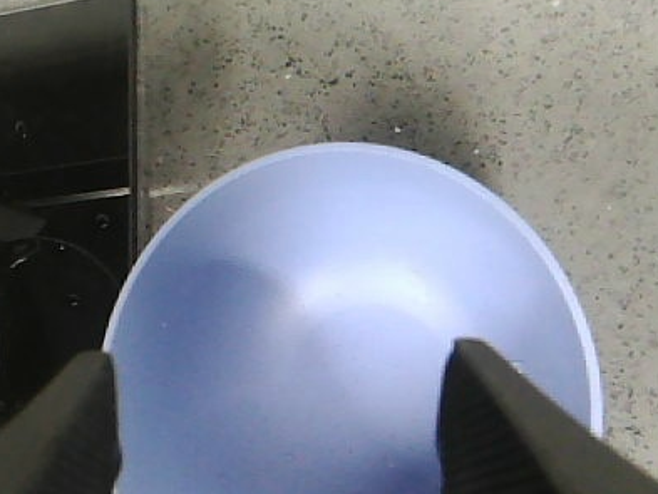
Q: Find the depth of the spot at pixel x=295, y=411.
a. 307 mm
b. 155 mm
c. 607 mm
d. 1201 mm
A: a
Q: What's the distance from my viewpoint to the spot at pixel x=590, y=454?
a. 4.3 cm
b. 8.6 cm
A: b
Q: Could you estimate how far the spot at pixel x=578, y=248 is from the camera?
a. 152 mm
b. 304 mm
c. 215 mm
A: b
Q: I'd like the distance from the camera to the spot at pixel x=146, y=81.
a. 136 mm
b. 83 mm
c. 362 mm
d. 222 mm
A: c
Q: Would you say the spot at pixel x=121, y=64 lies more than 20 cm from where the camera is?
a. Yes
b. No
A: a
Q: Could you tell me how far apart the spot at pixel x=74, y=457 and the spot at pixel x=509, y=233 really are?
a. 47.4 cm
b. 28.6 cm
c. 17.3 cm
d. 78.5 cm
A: c
